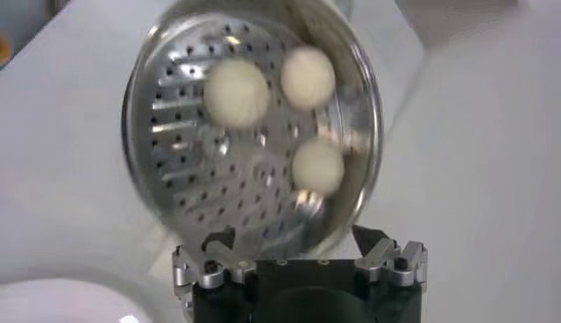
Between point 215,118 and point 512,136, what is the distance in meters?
0.51

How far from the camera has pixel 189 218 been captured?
0.32 m

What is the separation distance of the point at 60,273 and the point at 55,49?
29.6 centimetres

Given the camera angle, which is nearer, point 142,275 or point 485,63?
point 142,275

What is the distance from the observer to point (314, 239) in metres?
0.36

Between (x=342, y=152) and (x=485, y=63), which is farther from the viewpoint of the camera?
(x=485, y=63)

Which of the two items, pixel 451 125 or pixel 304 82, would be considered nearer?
pixel 304 82

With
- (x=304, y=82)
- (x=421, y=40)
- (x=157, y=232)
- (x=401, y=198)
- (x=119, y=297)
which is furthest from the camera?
(x=421, y=40)

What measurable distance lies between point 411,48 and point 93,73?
0.71 metres

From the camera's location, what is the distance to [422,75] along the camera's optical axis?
0.75 metres

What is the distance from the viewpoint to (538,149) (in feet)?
1.50

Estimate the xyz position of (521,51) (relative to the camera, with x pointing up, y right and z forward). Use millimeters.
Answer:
(236, 489, 585)

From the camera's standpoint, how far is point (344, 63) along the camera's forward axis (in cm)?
37.8

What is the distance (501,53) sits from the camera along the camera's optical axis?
615 mm

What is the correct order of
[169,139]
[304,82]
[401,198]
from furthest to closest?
[401,198] > [304,82] > [169,139]

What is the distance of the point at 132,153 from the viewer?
0.28 metres

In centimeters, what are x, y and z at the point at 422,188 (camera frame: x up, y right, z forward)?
(-4.1, 27.1, 55.5)

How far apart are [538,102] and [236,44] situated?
52.8cm

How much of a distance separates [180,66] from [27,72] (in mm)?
218

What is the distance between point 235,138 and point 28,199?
278 mm

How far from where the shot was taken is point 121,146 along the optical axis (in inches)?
16.31

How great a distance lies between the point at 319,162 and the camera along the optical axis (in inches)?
14.97

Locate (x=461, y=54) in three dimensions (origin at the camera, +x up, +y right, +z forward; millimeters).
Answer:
(271, 433, 693)
